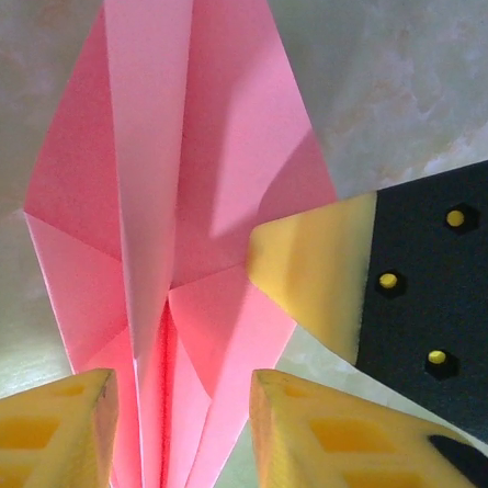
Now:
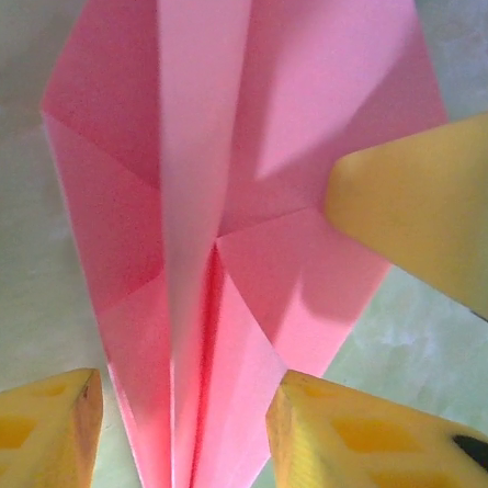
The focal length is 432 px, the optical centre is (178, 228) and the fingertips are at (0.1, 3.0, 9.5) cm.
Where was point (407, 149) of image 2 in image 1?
[294, 226]
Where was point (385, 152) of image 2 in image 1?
[280, 227]
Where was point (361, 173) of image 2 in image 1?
[266, 243]
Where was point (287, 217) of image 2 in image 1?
[222, 273]
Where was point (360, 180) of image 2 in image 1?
[265, 248]
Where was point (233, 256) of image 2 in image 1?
[182, 304]
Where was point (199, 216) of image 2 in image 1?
[153, 276]
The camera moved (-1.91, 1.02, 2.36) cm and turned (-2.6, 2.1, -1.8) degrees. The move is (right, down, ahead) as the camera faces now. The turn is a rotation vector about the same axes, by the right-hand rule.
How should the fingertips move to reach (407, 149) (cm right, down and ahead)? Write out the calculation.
In image 1: (294, 226)
Lens distortion: small
Without the rotation = (294, 226) rotated by (2.6, -2.1, 1.8) degrees = (278, 210)
Disparity in x = 278 - 407 = -129 px
Pixels from centre = 278 - 178 = 100 px
Depth = (focal length * move right - pixels from centre * move ahead) / disparity = (432 * (-1.91) - 100 * 2.36) / (-129) = (-825.12 - 236) / (-129) = -1061.12 / (-129) = 8.2 cm
Right of the camera = (x - centre x) * depth / focal length = (407 - 178) * 8.2 / 432 = 4.3 cm
Down from the camera = (y - centre y) * depth / focal length = (149 - 228) * 8.2 / 432 = -1.5 cm
Offset = (right, down, depth) - fingertips = (4.3, -1.5, 8.2) - (0.1, 3.0, 9.5) = (4.2, -4.5, -1.3) cm
Between the fingers? no
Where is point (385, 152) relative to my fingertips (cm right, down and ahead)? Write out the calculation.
In image 1: (280, 227)
Lens distortion: small
Without the rotation = (280, 227) rotated by (2.6, -2.1, 1.8) degrees = (264, 210)
Disparity in x = 264 - 385 = -121 px
Pixels from centre = 264 - 178 = 86 px
Depth = (focal length * move right - pixels from centre * move ahead) / disparity = (432 * (-1.91) - 86 * 2.36) / (-121) = (-825.12 - 202.96) / (-121) = -1028.08 / (-121) = 8.5 cm
Right of the camera = (x - centre x) * depth / focal length = (385 - 178) * 8.5 / 432 = 4.1 cm
Down from the camera = (y - centre y) * depth / focal length = (152 - 228) * 8.5 / 432 = -1.5 cm
Offset = (right, down, depth) - fingertips = (4.1, -1.5, 8.5) - (0.1, 3.0, 9.5) = (4.0, -4.5, -1.0) cm
Between the fingers? no
